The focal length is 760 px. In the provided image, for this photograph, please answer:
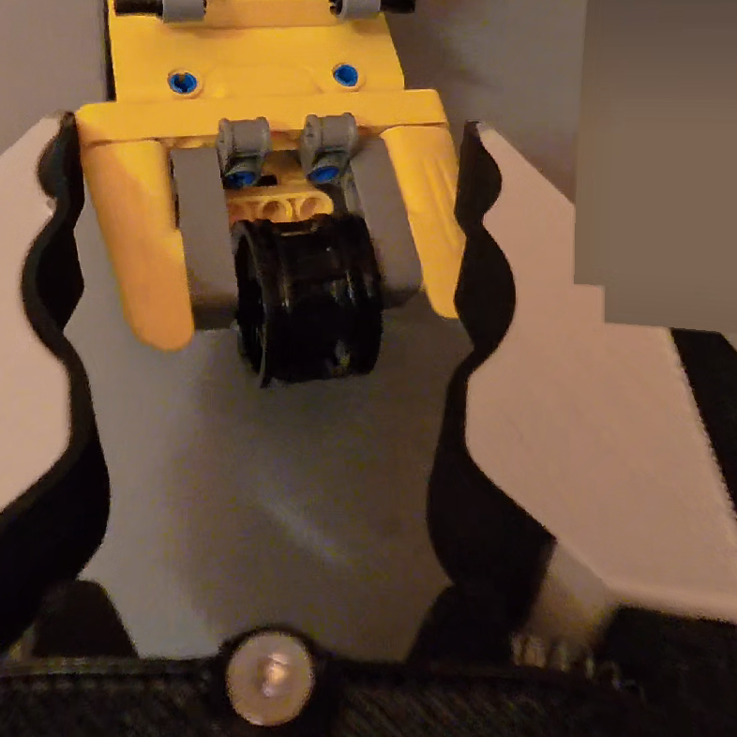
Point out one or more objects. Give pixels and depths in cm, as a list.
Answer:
- black wheel (304, 303): 12.1 cm

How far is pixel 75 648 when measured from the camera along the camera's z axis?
0.061 meters

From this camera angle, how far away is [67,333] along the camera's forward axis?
0.600 feet

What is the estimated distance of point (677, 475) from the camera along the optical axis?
78mm

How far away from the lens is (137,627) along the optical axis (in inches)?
6.70

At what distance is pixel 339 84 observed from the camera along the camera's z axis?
0.445ft

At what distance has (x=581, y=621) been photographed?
0.073 metres
